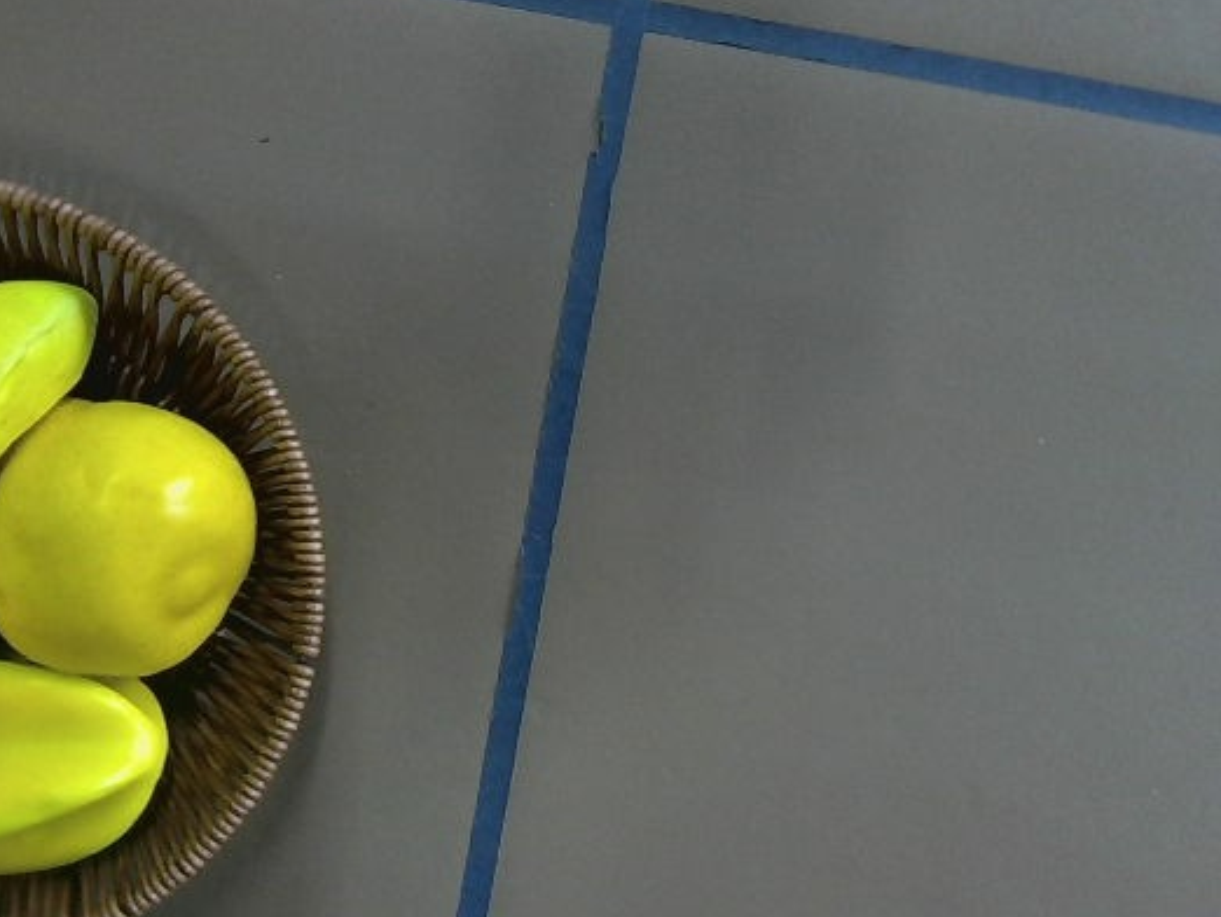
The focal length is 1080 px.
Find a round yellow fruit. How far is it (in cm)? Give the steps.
Pixel: (120, 522)
Edge pixels: (72, 672), (159, 410)
Apparent span = sqrt((159 - 72)**2 + (672 - 410)**2) = 276 px
Physical span ~ 7.5 cm
Depth = focal length * physical span / apparent span = 1080 * 7.5 / 276 = 29.3 cm
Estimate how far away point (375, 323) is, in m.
0.352
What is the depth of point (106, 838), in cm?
31.0
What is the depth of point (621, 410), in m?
0.355
